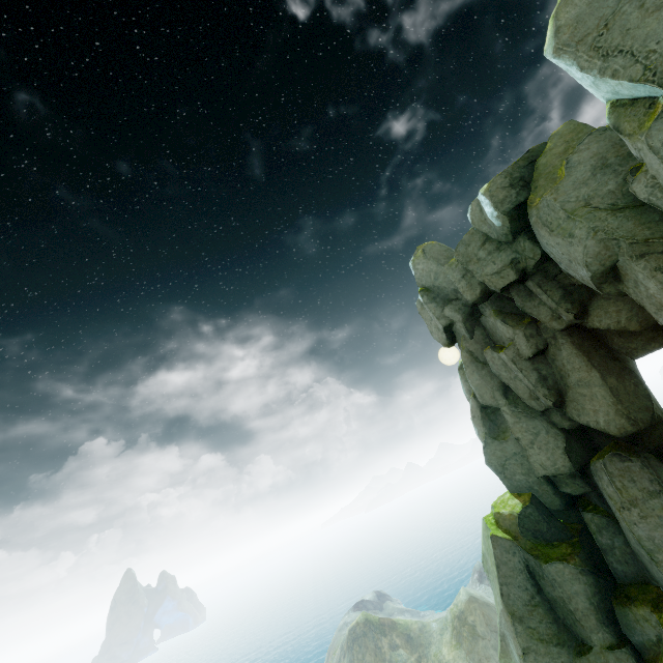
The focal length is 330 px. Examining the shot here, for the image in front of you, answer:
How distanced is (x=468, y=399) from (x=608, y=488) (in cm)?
648

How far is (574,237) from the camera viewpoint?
350 inches

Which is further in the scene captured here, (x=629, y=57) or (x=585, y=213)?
(x=585, y=213)

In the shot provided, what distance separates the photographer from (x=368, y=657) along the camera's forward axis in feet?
134

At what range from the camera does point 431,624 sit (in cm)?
4231

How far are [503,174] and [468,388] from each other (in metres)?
10.5

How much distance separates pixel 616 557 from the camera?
12.6 meters

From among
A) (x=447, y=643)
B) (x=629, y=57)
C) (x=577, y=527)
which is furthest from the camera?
(x=447, y=643)

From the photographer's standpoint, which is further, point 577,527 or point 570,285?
point 577,527

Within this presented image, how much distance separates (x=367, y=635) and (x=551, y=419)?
45.9 metres

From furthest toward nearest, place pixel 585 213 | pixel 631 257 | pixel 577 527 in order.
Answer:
1. pixel 577 527
2. pixel 585 213
3. pixel 631 257

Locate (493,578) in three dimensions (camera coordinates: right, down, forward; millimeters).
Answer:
(7107, 10830, 14531)

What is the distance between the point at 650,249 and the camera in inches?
303

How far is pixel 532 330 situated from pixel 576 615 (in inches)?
418

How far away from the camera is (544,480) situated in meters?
14.9

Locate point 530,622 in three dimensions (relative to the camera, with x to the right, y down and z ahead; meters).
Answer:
(7.78, 11.33, 12.93)

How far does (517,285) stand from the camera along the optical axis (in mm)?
13188

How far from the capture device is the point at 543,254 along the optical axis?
11.3 metres

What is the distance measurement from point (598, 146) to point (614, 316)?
525 centimetres

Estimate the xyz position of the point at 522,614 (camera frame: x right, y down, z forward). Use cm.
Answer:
(756, 1120, 1311)

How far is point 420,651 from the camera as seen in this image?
40094 mm

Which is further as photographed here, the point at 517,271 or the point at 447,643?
the point at 447,643

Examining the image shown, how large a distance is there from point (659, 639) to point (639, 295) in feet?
37.7
